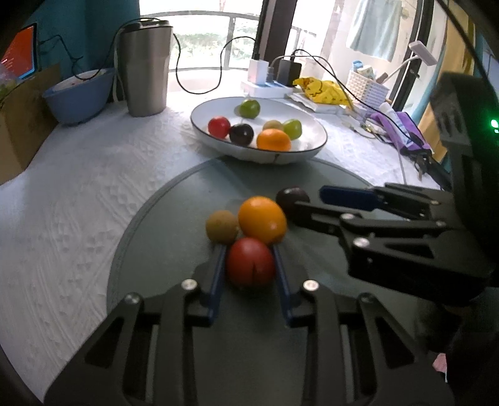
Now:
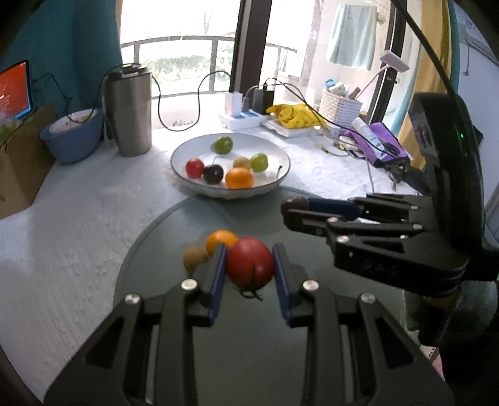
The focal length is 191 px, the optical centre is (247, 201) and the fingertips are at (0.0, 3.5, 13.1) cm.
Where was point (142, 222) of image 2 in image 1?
[152, 186]
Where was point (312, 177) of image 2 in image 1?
[344, 153]
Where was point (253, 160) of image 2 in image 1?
[286, 126]
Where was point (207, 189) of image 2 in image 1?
[235, 149]
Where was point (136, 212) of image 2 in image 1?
[145, 174]
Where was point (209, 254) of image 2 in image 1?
[239, 224]
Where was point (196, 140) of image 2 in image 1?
[220, 100]
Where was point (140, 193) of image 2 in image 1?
[151, 153]
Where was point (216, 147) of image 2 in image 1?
[241, 110]
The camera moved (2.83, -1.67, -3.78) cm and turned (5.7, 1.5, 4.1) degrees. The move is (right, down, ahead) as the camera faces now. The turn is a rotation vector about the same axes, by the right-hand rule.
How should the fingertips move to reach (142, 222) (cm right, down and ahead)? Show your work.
In image 1: (152, 186)
Lens distortion: too large to triangulate
Depth by eye: about 20.1 cm
Right of the camera: about -12.3 cm
Down from the camera: about 2.5 cm
From the fingertips = (right, down, depth) - fingertips = (-12.3, 2.5, 20.1) - (0.0, 3.5, 13.1) = (-12.3, -1.0, 7.0) cm
Would closing now pinch that exact spot? no
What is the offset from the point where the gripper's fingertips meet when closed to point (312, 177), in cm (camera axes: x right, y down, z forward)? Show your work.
In image 1: (344, 153)
Lens distortion: too large to triangulate
Depth by eye: about 31.2 cm
Right of the camera: about 11.1 cm
Down from the camera: about -4.1 cm
From the fingertips = (right, down, depth) - fingertips = (11.1, -4.1, 31.2) - (0.0, 3.5, 13.1) = (11.1, -7.6, 18.1) cm
Would closing now pinch that exact spot? no
